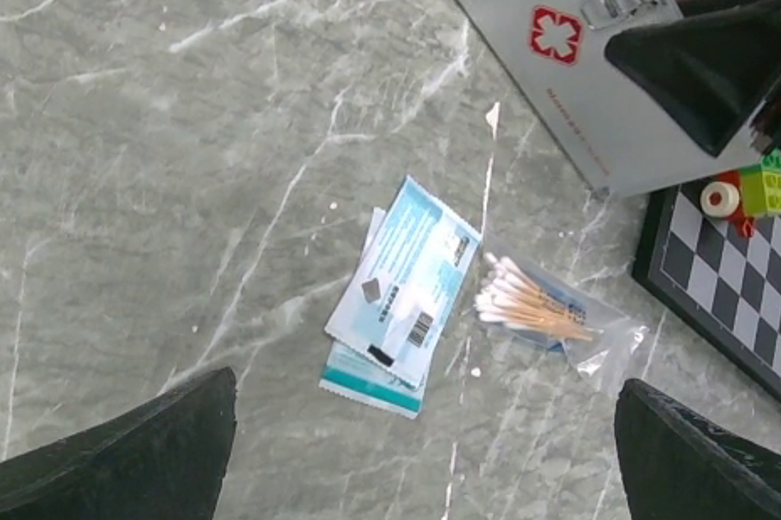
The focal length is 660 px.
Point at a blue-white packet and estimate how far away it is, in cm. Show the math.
Location: (394, 308)
Opposite edges: (363, 257), (453, 304)
Apparent size = √((453 - 363)² + (304 - 257)²) = 102 px
True size ≈ 5.8 cm
Depth = focal length · true size / apparent size = 660 · 5.8 / 102 = 37.5 cm
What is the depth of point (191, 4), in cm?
30.3
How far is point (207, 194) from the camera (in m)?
0.30
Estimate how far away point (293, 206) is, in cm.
32.6
